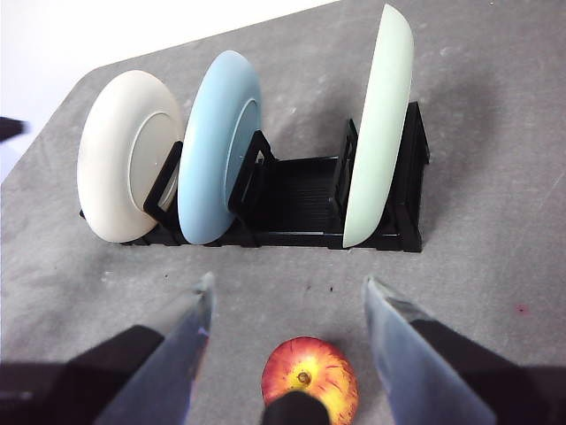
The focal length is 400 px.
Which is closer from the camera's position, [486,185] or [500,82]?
[486,185]

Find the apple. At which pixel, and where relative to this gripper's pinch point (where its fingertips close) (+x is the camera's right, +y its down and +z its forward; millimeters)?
(311,376), offset (16, 96, 160)

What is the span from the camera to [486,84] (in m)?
0.455

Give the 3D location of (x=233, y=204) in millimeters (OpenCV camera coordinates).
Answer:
(-58, -7, 408)

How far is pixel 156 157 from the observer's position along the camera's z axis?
18.73 inches

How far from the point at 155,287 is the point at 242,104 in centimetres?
25.7

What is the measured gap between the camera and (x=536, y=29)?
471mm

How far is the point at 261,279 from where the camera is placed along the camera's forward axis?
17.02 inches

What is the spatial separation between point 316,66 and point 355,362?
444 millimetres

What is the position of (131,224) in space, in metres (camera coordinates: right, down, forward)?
(-0.180, 0.015, 0.454)

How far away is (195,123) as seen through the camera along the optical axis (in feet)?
1.049

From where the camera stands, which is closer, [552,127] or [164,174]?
[552,127]

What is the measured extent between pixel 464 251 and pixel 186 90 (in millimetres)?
573

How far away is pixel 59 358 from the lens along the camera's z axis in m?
0.485

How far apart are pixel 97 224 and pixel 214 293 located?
0.475 ft

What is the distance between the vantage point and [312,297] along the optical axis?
0.395 metres

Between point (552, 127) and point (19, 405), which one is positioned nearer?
point (19, 405)

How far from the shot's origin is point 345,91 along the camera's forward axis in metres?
0.553
